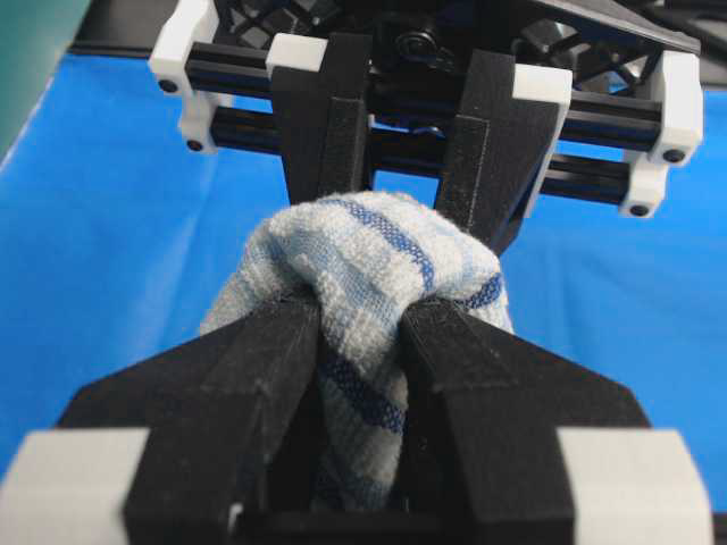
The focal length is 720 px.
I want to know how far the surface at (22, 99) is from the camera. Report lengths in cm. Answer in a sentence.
The surface at (22, 99) appears at a camera distance of 61.7 cm.
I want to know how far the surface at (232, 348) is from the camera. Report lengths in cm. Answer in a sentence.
The surface at (232, 348) appears at a camera distance of 10.8 cm.
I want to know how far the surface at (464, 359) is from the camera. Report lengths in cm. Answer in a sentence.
The surface at (464, 359) appears at a camera distance of 10.4 cm.
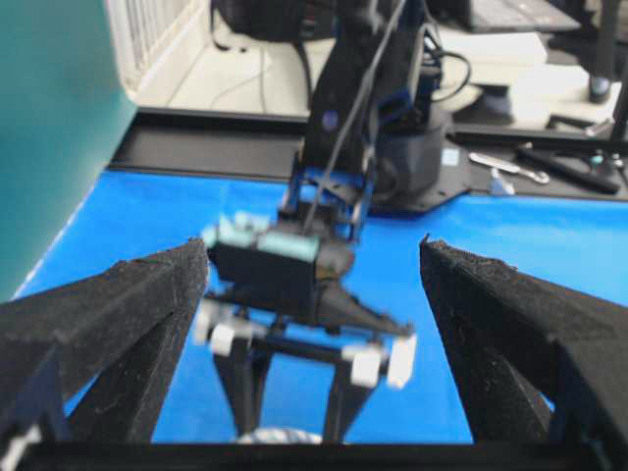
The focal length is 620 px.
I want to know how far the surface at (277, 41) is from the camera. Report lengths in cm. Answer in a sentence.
The surface at (277, 41) appears at a camera distance of 148.1 cm.
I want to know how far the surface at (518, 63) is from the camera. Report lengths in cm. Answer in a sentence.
The surface at (518, 63) appears at a camera distance of 135.8 cm.
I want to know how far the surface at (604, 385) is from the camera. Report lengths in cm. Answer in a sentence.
The surface at (604, 385) appears at a camera distance of 8.7 cm.
